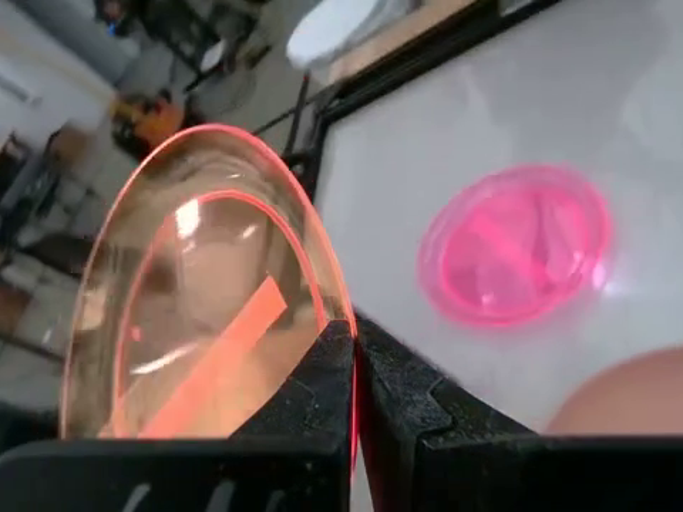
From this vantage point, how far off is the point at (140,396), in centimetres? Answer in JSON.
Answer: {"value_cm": 17.2}
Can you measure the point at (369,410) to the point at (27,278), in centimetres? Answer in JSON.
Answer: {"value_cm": 416.3}
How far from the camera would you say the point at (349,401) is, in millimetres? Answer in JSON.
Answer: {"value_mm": 66}
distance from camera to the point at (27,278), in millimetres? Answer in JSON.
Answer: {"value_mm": 3443}
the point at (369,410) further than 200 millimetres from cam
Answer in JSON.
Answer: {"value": false}
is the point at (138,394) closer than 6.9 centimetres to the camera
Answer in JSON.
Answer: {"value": false}
